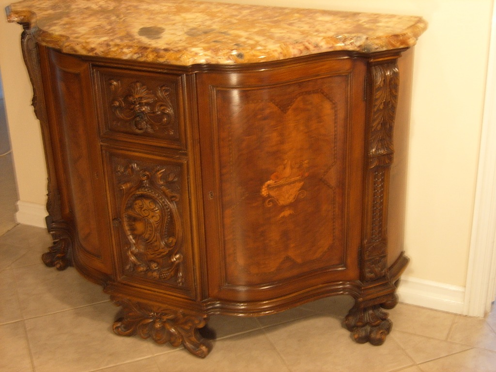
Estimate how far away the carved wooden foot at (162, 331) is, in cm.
229.3
